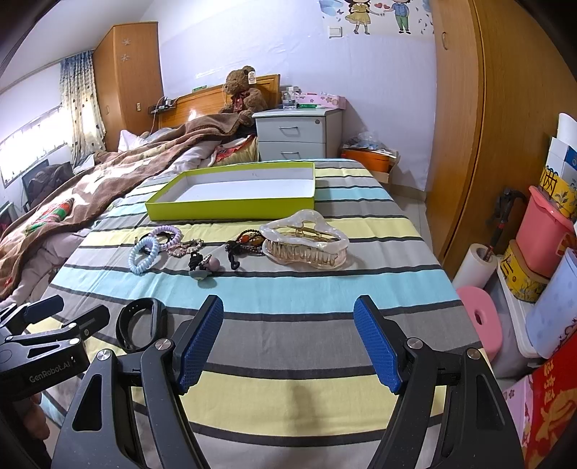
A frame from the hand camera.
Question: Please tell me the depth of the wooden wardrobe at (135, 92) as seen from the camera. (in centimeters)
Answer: Roughly 146.7 cm

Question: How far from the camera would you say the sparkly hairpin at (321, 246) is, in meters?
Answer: Roughly 0.207 m

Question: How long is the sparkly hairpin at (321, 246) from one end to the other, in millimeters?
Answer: Roughly 88 mm

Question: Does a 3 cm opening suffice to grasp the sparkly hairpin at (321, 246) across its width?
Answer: No

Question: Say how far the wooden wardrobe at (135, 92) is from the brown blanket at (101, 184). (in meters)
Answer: Roughly 1.644 m

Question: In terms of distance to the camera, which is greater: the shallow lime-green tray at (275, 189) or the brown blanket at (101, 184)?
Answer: The brown blanket

